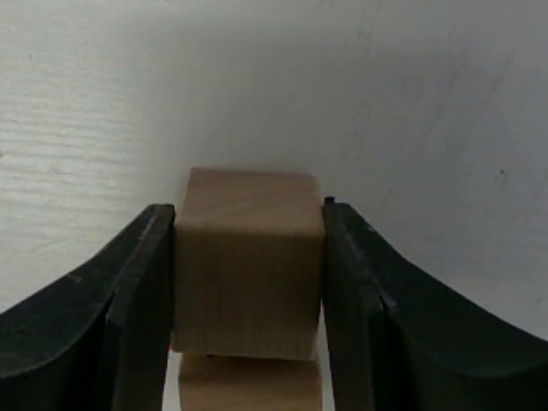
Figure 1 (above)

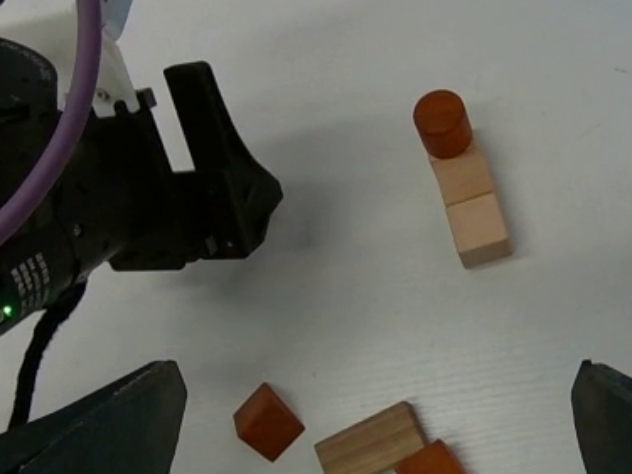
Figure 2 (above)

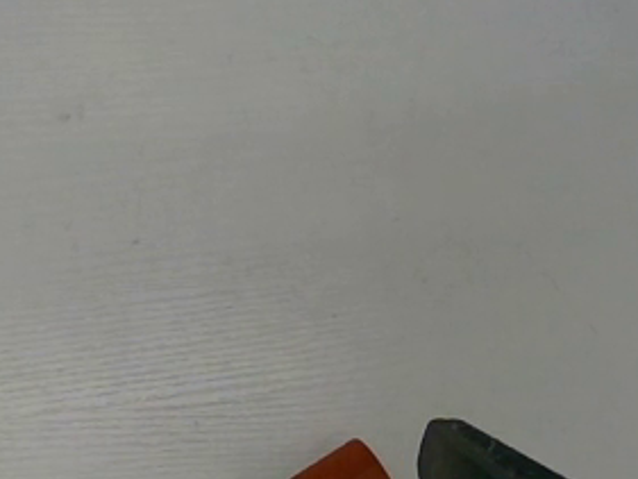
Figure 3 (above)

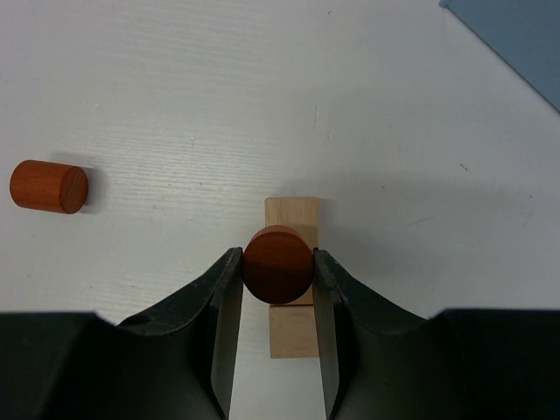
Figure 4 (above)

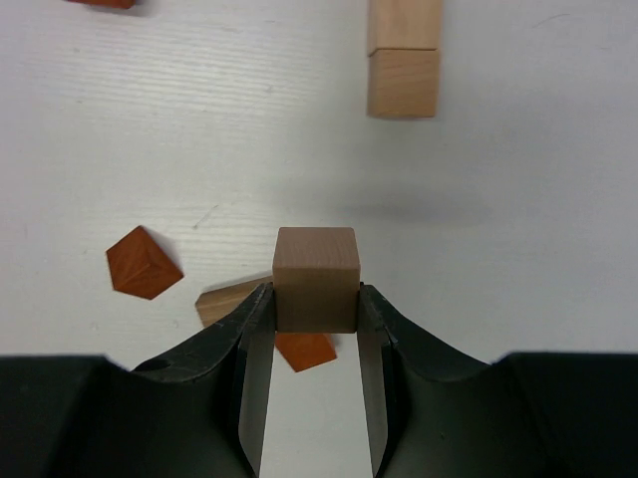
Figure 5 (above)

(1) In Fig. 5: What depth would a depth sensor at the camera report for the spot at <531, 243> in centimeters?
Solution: 23.9
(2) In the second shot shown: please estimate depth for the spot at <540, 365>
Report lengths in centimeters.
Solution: 35.7
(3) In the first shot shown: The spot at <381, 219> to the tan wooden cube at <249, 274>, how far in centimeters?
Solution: 4.5
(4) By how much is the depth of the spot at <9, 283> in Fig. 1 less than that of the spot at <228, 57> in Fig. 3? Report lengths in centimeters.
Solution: 19.8
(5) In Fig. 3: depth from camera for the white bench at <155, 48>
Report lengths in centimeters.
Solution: 36.4
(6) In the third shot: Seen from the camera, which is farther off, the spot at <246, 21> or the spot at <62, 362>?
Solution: spot at <246, 21>
